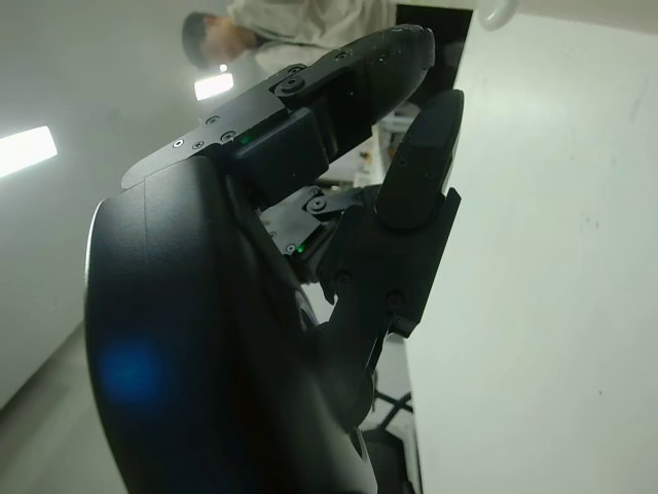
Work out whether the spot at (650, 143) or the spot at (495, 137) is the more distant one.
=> spot at (495, 137)
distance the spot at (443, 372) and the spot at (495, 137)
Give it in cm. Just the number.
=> 35.5
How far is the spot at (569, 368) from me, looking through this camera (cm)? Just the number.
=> 22.3
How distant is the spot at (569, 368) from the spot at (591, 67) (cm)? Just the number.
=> 22.2
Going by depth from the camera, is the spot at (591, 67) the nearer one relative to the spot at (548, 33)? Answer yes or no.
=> Yes.
